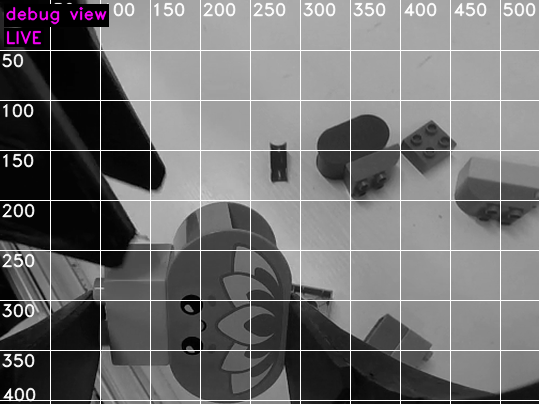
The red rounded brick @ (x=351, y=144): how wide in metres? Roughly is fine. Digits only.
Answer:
0.04
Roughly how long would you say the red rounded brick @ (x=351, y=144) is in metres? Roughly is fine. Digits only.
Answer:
0.07
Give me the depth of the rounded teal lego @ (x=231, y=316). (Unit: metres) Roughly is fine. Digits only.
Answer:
0.13
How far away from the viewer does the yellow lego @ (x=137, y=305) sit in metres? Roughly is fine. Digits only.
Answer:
0.13
